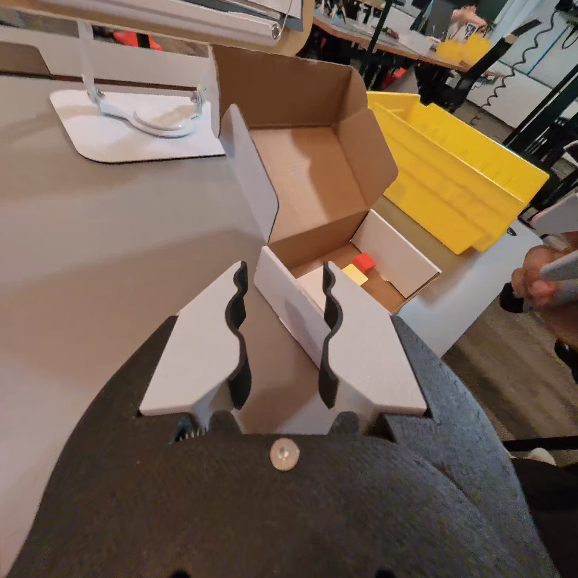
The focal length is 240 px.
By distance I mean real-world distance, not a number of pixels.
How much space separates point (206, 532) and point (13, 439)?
17.4 cm

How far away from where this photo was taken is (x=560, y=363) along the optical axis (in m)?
1.436

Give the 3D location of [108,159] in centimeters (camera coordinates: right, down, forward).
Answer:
(-20.6, -14.8, 27.7)

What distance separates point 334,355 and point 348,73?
0.284 metres

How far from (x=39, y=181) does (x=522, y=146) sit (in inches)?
75.31

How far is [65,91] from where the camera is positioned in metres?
0.326

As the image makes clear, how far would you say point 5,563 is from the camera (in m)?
0.112

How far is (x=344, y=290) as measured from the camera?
108 mm

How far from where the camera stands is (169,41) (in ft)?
8.486

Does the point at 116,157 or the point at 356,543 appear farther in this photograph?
the point at 116,157

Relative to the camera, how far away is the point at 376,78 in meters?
2.742

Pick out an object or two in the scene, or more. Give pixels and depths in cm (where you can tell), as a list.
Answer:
- yellow cube (355, 274)
- yellow bin (453, 188): 33.8 cm
- open white mailer box (394, 250): 27.5 cm

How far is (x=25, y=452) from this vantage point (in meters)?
0.134

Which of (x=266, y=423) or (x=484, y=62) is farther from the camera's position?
(x=484, y=62)

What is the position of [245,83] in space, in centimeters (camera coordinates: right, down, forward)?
(-3.3, -15.7, 18.6)

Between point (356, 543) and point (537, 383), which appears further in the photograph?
point (537, 383)

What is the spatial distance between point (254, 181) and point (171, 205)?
142mm

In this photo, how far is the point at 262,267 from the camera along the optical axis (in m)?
0.212
